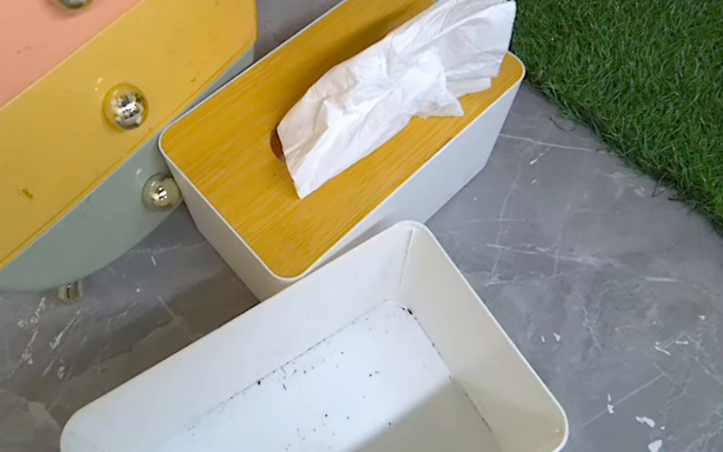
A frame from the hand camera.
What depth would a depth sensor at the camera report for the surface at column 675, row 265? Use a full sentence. The surface at column 675, row 265 lies at roughly 42.7 cm from the camera.
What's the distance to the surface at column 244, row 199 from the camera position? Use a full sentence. Looking through the camera, the surface at column 244, row 199 is about 32.5 cm away.
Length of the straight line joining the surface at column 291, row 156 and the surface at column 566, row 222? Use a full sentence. The surface at column 291, row 156 and the surface at column 566, row 222 sit about 22.3 cm from each other.
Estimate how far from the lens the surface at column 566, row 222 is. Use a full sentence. The surface at column 566, row 222 is at a depth of 43.9 cm.
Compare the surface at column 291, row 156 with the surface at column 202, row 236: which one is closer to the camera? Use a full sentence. Comparing the surface at column 291, row 156 and the surface at column 202, row 236, the smaller distance from the camera belongs to the surface at column 291, row 156.
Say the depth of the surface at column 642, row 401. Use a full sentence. From the viewpoint of this photo, the surface at column 642, row 401 is 38.2 cm away.
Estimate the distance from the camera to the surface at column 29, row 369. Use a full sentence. From the look of it, the surface at column 29, row 369 is 36.7 cm from the camera.
